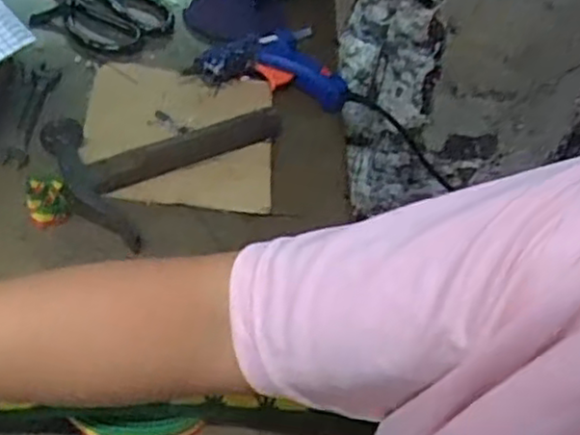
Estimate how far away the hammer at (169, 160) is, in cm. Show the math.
Opposite edges: (40, 143), (280, 131)
Real size parallel to the image plane ≈ 18.3 cm
Size in the image = √((280 − 40)² + (143 − 131)²) = 240 px
Focal length ≈ 710 px
Distance from the camera = focal length × real size / size in the image = 710 × 18.3 / 240 = 54.1 cm
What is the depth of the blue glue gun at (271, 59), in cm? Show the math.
Opposite edges: (197, 56), (348, 91)
Real size parallel to the image plane ≈ 13.8 cm
Size in the image = √((348 − 197)² + (91 − 56)²) = 155 px
Distance from the camera = focal length × real size / size in the image = 710 × 13.8 / 155 = 63.2 cm
